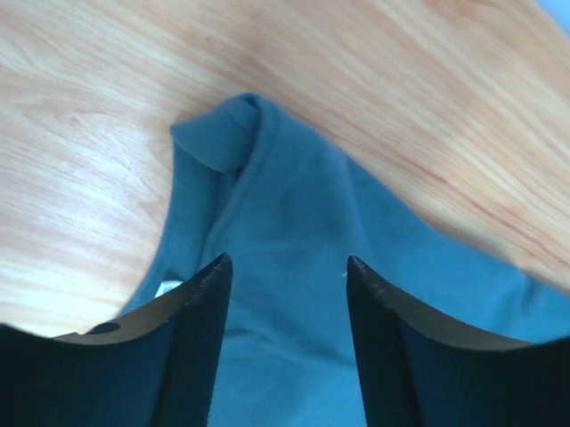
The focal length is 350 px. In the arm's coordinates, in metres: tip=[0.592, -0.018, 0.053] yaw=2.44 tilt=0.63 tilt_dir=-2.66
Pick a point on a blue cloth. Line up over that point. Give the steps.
Blue cloth: pixel (268, 195)
Spot straight below the gripper: (278, 247)
Error right in the picture ≈ -0.005 m
Error up in the picture ≈ 0.026 m
Picture right, in the arm's axes = (cos(yaw), sin(yaw)) = (cos(2.44), sin(2.44)) = (-0.764, 0.645)
Picture up, in the arm's axes = (-sin(yaw), cos(yaw)) = (-0.645, -0.764)
Move = error right × picture right + error up × picture up = -0.005 × (-0.764, 0.645) + 0.026 × (-0.645, -0.764) = (-0.013, -0.023) m
Target = tip + move = (0.592, -0.018) + (-0.013, -0.023) = (0.579, -0.041) m
Length of the move = √((-0.013)² + (-0.023)²) = 0.026 m
Lined up before the move (within 0.02 m)? 0.026 ≥ 0.02, so no
